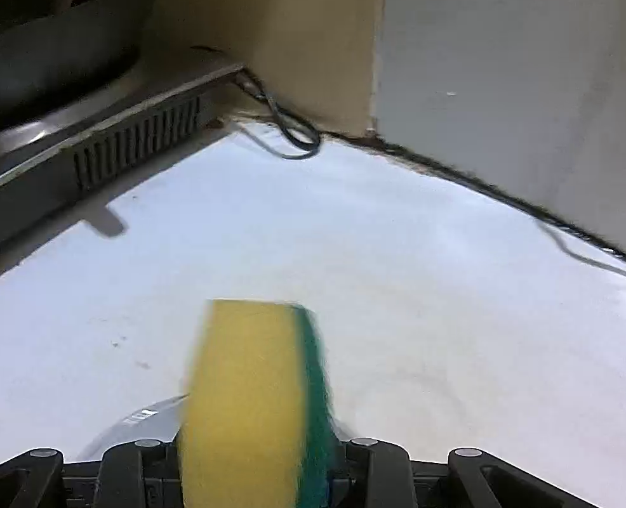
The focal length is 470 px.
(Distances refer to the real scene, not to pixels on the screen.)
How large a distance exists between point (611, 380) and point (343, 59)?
340mm

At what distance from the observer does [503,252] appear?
0.348 metres

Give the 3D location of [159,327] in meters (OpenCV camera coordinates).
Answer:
(-0.091, 0.043, 0.270)

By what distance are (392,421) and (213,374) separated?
0.162 meters

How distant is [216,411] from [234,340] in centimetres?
2.5

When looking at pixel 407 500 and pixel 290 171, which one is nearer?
pixel 407 500

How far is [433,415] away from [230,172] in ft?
0.887

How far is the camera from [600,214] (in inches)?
13.92

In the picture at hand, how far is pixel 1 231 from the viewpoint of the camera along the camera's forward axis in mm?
289

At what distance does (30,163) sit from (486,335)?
0.309m

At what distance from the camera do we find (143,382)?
0.239m

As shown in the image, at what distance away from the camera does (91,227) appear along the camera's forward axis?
0.342 meters

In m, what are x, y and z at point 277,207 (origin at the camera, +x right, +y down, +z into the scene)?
(-0.028, -0.037, 0.371)

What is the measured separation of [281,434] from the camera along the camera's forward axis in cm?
8.2

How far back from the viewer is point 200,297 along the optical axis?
0.956ft

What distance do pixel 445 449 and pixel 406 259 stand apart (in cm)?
14.5

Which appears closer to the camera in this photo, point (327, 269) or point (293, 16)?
point (327, 269)

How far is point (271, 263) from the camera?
0.320 meters

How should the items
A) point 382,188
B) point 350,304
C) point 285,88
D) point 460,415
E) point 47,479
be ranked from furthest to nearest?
1. point 285,88
2. point 382,188
3. point 350,304
4. point 460,415
5. point 47,479

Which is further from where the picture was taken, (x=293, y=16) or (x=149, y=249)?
(x=293, y=16)

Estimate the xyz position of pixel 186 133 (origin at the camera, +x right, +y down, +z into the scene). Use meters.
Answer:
(-0.115, -0.115, 0.427)

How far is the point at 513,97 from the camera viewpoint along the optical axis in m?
0.348

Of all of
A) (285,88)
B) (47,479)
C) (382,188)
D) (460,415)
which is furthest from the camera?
(285,88)
